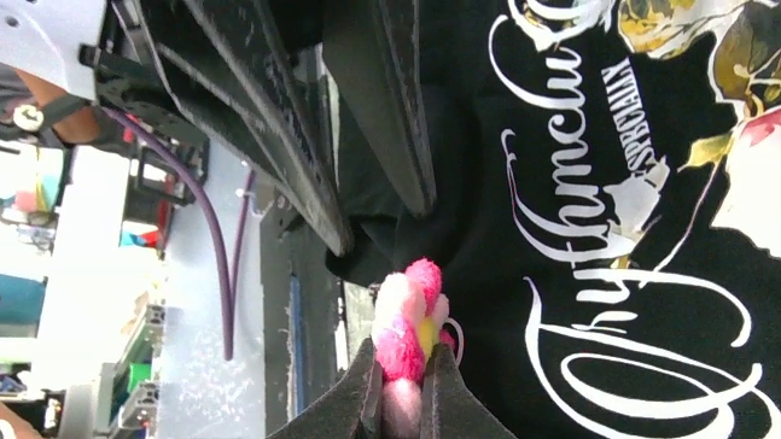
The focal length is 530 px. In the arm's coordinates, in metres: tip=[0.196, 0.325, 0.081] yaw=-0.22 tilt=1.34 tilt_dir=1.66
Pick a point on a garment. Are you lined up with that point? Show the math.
Garment: at (676, 235)
Going straight down, the gripper lands at: (556, 375)
Gap right in the image: about 0.049 m
Gap up in the image: about 0.037 m
Image right, in the arm's axes = (cos(yaw), sin(yaw)) = (cos(-0.22), sin(-0.22)) = (0.976, -0.218)
Image up, in the arm's axes = (-sin(yaw), cos(yaw)) = (0.218, 0.976)
Move = gap right * image right + gap up * image up = 0.049 * (0.976, -0.218) + 0.037 * (0.218, 0.976) = (0.056, 0.025) m
New position = tip + move = (0.196, 0.325) + (0.056, 0.025) = (0.252, 0.350) m
Distance to move = sqrt(0.056^2 + 0.025^2) = 0.061 m
Lined up (within 0.02 m)? 0.061 >= 0.02, so no
